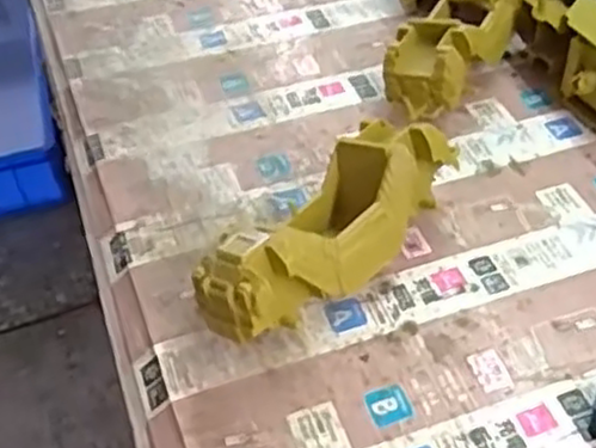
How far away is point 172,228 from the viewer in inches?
19.87

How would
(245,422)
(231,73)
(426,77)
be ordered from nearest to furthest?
(245,422), (426,77), (231,73)

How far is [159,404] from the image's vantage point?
42.5 cm

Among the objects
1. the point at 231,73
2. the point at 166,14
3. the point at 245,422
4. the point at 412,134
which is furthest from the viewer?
the point at 166,14

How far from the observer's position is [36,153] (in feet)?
4.803

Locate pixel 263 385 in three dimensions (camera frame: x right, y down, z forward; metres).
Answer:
(-0.017, 0.080, 0.420)

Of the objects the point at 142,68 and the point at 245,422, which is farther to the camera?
the point at 142,68

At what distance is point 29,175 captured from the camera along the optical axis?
1.471 m

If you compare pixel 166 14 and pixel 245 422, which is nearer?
pixel 245 422

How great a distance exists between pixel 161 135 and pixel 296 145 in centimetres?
9.1

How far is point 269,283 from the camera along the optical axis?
40.1cm

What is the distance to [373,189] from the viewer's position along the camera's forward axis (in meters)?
0.446

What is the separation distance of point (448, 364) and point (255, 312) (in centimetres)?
10.4

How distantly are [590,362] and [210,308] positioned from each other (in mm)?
192

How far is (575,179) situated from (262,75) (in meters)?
0.234

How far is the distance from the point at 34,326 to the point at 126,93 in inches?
33.86

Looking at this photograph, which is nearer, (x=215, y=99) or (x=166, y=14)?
(x=215, y=99)

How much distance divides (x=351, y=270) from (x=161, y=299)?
0.363ft

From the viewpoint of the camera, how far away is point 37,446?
47.62 inches

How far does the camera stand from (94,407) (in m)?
1.247

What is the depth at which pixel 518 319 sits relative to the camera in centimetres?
44.0

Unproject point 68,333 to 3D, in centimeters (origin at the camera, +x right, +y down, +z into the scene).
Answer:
(-36.3, 17.4, 134.8)

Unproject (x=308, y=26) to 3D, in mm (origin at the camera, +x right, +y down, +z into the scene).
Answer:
(9, -156, 664)
